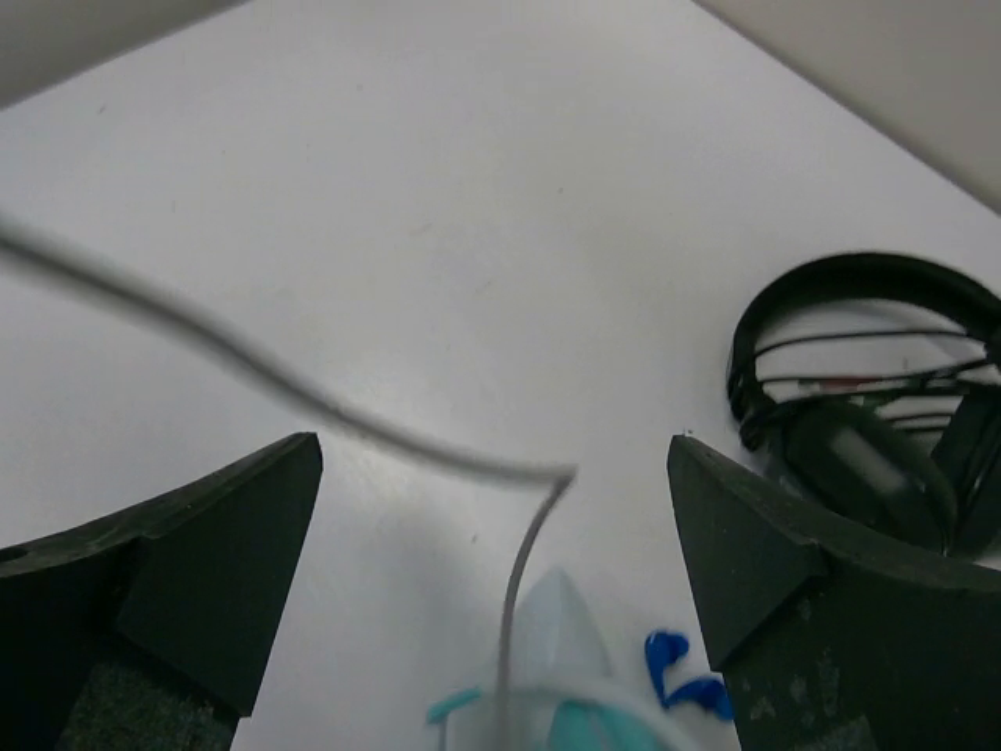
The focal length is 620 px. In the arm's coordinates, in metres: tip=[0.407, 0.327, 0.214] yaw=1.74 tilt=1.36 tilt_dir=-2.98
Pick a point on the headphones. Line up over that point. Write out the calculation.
Headphones: at (936, 501)
Spot straight below the gripper: (505, 583)
Error right in the image ≈ 0.187 m
Error up in the image ≈ 0.021 m
Image right, in the arm's axes = (cos(yaw), sin(yaw)) = (cos(1.74), sin(1.74)) = (-0.168, 0.986)
Image up, in the arm's axes = (-sin(yaw), cos(yaw)) = (-0.986, -0.168)
Move = error right · image right + error up · image up = 0.187 · (-0.168, 0.986) + 0.021 · (-0.986, -0.168) = (-0.052, 0.181) m
Goal = tip + move = (0.407, 0.327) + (-0.052, 0.181) = (0.355, 0.508) m
Length of the move = √((-0.052)² + 0.181²) = 0.188 m
Lined up to begin with (within 0.02 m)? 0.188 ≥ 0.02, so no
